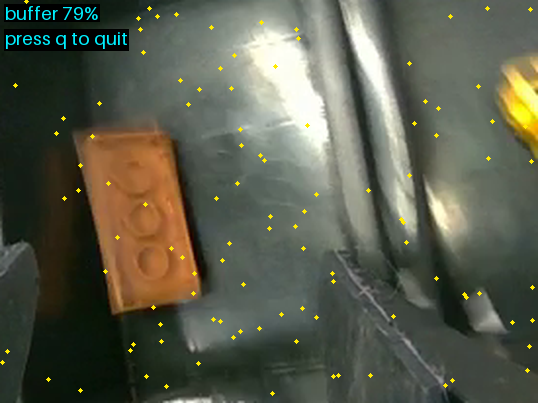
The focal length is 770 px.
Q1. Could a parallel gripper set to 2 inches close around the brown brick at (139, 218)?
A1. Yes.

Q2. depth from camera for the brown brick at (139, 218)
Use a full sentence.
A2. The z-distance from the camera to the brown brick at (139, 218) is 10.9 inches.

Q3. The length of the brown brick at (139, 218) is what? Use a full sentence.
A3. Taking its longest dimension, the brown brick at (139, 218) measures about 2.5 inches.

